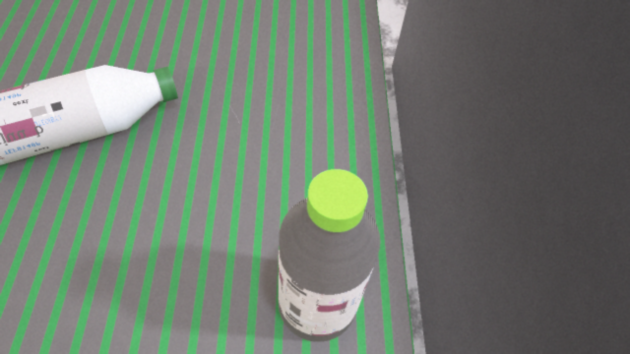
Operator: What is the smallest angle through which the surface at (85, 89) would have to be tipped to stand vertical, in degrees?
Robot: about 69 deg
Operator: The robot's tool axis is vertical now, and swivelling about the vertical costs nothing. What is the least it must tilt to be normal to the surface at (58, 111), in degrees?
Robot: about 44 deg
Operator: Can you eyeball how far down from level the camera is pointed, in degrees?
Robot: about 55 deg
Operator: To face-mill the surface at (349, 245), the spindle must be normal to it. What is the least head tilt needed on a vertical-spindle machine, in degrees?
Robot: about 61 deg
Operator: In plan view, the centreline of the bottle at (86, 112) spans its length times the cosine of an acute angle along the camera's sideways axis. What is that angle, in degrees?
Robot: about 25 deg
